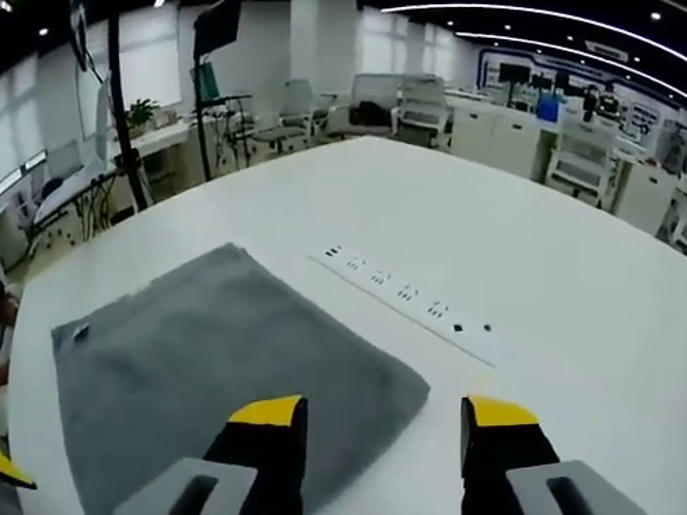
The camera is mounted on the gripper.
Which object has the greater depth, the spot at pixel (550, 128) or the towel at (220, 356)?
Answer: the spot at pixel (550, 128)
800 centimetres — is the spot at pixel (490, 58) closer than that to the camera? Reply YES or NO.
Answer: YES
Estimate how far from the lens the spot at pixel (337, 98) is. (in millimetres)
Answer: 3300 millimetres
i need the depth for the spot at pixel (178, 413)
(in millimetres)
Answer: 220 millimetres
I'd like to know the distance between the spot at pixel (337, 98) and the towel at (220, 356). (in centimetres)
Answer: 365.8 centimetres
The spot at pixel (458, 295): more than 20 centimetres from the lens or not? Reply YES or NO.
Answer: YES
